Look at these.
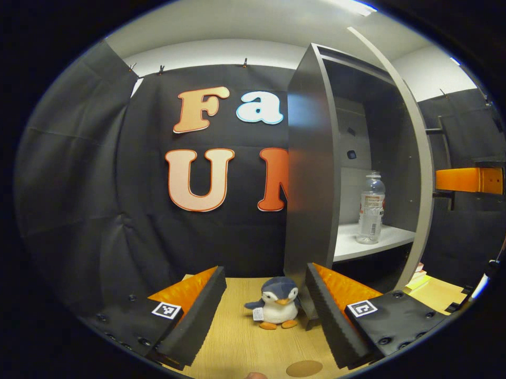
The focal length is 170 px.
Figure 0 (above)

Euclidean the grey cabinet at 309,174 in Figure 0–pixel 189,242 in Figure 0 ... 60.7 cm
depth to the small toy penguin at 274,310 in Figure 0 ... 34.6 cm
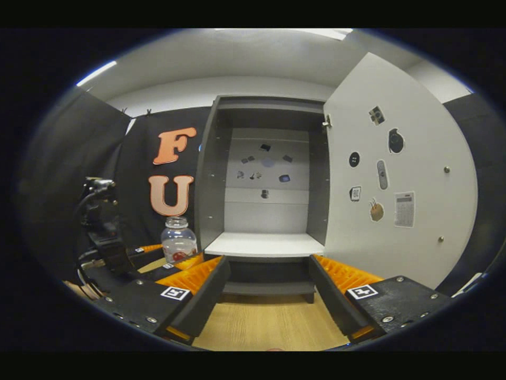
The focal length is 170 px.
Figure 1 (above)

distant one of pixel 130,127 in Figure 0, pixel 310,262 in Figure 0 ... Pixel 130,127 in Figure 0
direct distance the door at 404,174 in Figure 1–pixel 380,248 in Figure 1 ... 14.3 cm
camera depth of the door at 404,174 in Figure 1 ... 16.5 cm
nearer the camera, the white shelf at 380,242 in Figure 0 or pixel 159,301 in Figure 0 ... Pixel 159,301 in Figure 0
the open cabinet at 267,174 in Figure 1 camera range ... 80.5 cm
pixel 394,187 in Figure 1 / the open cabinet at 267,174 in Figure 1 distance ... 64.0 cm
